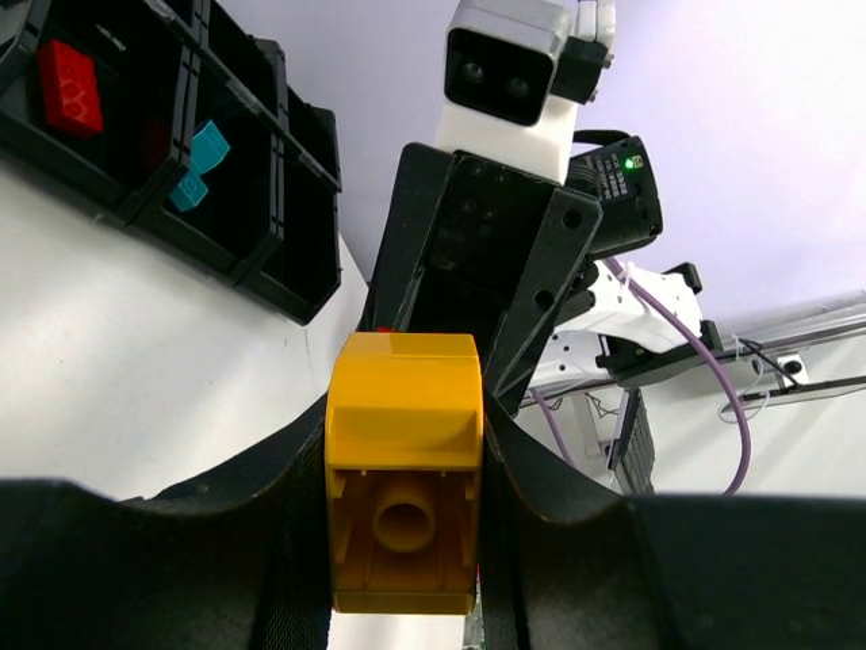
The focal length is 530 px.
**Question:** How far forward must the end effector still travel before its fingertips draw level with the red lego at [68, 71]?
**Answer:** 325 millimeters

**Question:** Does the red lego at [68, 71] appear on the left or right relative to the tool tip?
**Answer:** left

